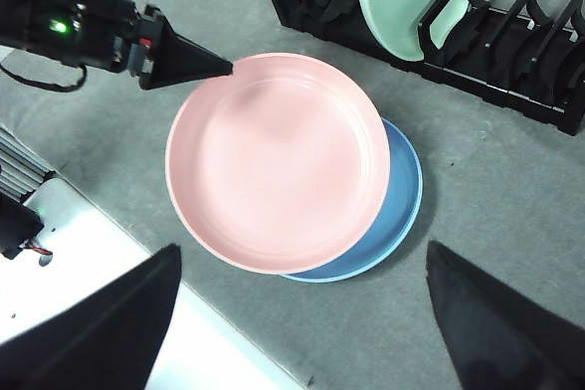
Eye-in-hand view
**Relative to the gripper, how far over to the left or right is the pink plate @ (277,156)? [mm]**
25 mm to the left

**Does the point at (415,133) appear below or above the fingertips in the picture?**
above

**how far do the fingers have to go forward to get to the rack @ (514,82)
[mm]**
353 mm

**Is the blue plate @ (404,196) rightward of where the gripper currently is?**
yes

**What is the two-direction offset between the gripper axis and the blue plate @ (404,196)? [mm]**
99 mm to the right, 130 mm down

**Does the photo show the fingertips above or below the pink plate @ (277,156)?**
below

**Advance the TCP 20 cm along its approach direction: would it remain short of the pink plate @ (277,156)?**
yes

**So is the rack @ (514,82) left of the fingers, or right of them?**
right

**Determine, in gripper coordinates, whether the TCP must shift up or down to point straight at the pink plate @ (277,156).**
down

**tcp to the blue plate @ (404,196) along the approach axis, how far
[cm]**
28.9 cm

